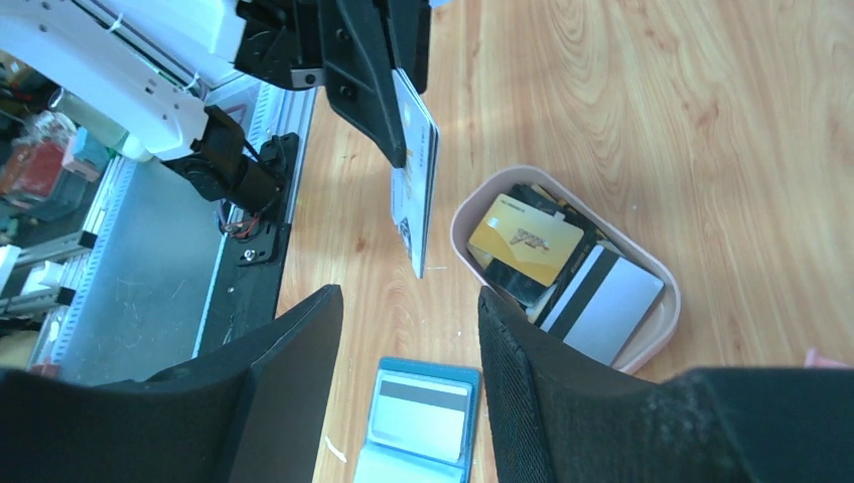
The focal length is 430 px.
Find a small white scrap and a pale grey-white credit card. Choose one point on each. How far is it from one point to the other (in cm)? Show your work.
Small white scrap: pixel (339, 455), depth ≈ 39.9 cm
Pale grey-white credit card: pixel (413, 178), depth ≈ 19.5 cm
Offset across the image ≈ 23.9 cm
Depth offset = 39.9 − 19.5 = 20.4 cm
Distance = √(offset across the image² + depth offset²) = √(23.9² + 20.4²) = 31.4 cm
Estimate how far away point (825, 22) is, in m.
0.344
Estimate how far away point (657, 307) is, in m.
0.313
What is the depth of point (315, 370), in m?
0.110
